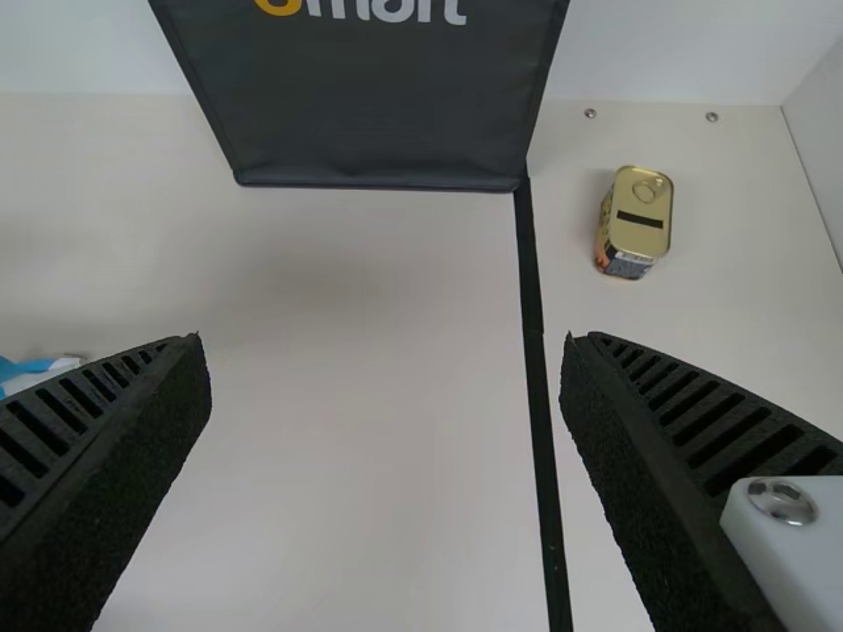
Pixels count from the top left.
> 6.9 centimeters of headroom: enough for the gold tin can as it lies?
Yes.
